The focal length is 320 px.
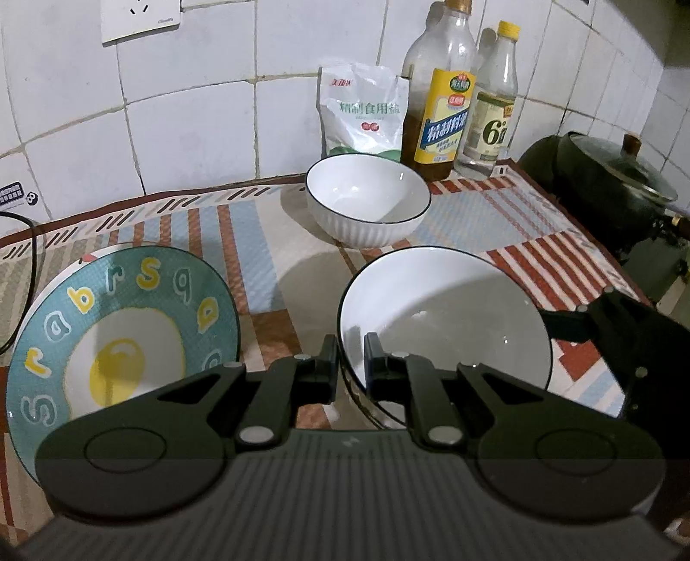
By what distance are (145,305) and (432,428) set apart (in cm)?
23.7

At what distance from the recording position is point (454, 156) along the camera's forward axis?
1.403 feet

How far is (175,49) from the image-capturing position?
0.24 m

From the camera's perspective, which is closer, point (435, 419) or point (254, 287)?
point (435, 419)

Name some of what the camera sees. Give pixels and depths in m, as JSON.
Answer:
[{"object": "alphabet plate", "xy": [125, 328], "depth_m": 0.202}, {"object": "salt bag", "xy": [362, 112], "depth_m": 0.365}]

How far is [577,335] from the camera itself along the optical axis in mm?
154

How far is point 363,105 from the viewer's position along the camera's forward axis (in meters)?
0.36

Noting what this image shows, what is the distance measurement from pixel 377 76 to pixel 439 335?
318 mm

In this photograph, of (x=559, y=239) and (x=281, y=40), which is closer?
(x=281, y=40)

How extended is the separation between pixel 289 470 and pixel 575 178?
1.947 feet

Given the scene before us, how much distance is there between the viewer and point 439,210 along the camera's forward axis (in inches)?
15.14

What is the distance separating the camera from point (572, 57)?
0.41 m

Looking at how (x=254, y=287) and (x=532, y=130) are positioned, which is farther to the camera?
(x=532, y=130)

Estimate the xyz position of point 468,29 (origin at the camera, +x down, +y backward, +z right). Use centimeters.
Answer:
(-29.4, -30.0, 15.0)

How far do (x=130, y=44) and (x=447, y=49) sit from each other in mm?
360

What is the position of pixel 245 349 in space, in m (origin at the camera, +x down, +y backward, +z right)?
(0.063, -0.230, -0.078)

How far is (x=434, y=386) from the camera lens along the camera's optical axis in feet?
0.26

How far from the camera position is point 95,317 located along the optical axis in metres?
0.20
